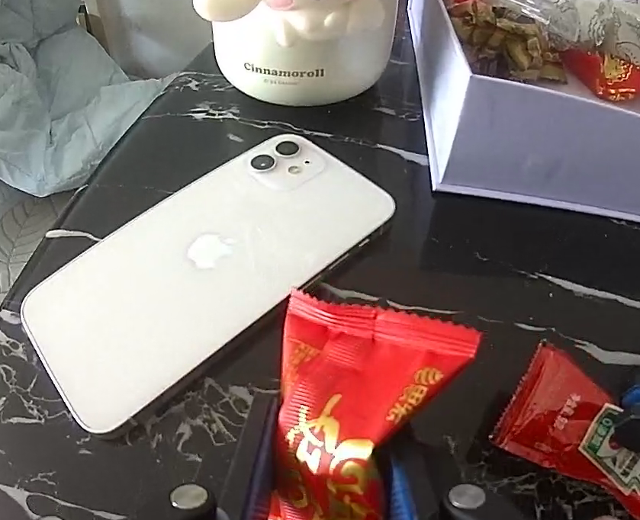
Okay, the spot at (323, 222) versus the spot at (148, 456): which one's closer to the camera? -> It's the spot at (148, 456).
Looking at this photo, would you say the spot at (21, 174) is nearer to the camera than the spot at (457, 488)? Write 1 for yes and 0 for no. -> 0
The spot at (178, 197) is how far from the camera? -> Roughly 18.8 cm.
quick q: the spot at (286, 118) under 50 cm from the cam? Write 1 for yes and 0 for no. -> 1
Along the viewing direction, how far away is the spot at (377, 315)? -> Around 11.5 cm.
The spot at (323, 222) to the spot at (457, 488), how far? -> The distance is about 12.2 cm.
